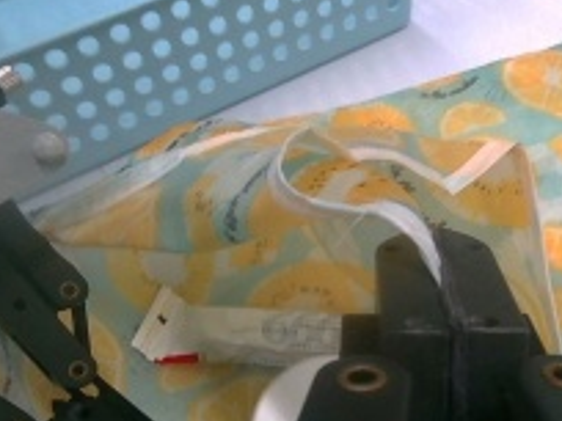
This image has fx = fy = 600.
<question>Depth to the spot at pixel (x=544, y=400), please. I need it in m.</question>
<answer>0.062 metres</answer>
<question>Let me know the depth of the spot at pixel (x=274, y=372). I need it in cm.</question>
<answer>23.3 centimetres</answer>
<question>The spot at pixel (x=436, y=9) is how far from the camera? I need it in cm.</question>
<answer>37.5 centimetres</answer>
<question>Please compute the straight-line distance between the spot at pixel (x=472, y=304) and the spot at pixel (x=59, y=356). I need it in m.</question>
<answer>0.125 metres</answer>
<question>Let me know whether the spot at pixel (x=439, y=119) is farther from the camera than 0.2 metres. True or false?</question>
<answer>true</answer>
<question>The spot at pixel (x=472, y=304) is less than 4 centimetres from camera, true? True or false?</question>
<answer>false</answer>
